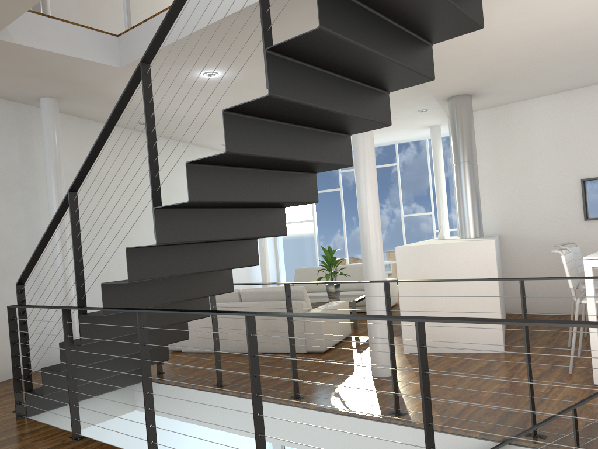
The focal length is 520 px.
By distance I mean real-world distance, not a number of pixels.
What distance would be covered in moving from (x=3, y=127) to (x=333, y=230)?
5.56 m

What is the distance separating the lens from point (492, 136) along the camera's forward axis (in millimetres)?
5558

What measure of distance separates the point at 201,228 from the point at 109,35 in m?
2.27

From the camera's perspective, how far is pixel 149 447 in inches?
92.3

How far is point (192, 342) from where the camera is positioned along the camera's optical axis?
190 inches

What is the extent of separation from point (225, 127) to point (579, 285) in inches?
107

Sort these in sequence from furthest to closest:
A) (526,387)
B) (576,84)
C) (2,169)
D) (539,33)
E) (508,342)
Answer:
(576,84) > (2,169) > (508,342) > (539,33) > (526,387)

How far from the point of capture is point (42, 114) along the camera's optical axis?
4.58 metres

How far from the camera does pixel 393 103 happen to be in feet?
19.1

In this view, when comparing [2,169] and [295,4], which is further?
[2,169]

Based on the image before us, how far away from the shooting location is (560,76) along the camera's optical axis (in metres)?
4.53

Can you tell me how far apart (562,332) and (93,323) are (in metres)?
3.68

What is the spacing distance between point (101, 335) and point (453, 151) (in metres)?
3.60

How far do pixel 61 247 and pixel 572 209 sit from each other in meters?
4.84

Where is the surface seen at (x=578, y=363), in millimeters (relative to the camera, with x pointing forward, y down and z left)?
(3409, 824, -1840)

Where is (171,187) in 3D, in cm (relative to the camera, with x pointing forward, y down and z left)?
(665, -65, 164)

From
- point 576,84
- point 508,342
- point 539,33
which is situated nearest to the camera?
point 539,33

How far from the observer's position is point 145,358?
7.75 feet

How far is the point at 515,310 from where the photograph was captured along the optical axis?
5.49 metres

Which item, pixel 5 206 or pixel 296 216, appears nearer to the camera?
pixel 5 206

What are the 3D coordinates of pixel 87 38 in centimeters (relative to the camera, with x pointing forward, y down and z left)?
(380, -146, 155)

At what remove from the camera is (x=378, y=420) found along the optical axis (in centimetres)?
273

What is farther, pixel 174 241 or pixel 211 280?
pixel 211 280
